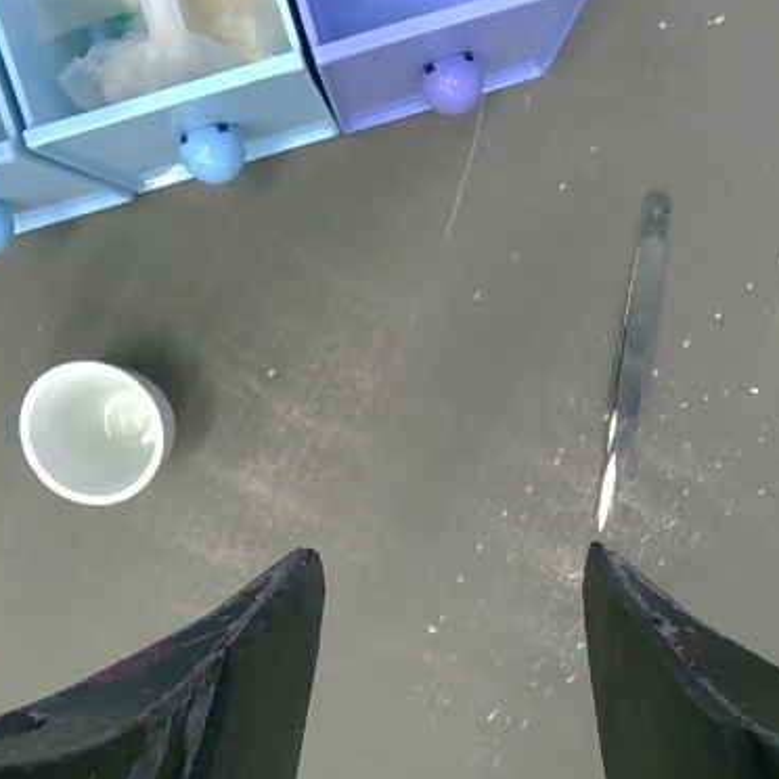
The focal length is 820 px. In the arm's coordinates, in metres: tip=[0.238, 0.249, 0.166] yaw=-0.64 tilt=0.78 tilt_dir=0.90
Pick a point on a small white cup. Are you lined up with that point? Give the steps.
Small white cup: pixel (99, 426)
Going straight down, the gripper lands at: (442, 471)
Offset right in the picture ≈ -0.122 m
Offset up in the picture ≈ 0.016 m
Picture right, in the arm's axes = (cos(yaw), sin(yaw)) = (cos(-0.64), sin(-0.64)) = (0.802, -0.597)
Picture up, in the arm's axes = (-sin(yaw), cos(yaw)) = (0.597, 0.802)
Move = offset right × picture right + offset up × picture up = -0.122 × (0.802, -0.597) + 0.016 × (0.597, 0.802) = (-0.088, 0.086) m
New position = tip + move = (0.238, 0.249) + (-0.088, 0.086) = (0.150, 0.335) m
Distance to move = √((-0.088)² + 0.086²) = 0.123 m
Lined up (within 0.02 m)? 0.123 ≥ 0.02, so no
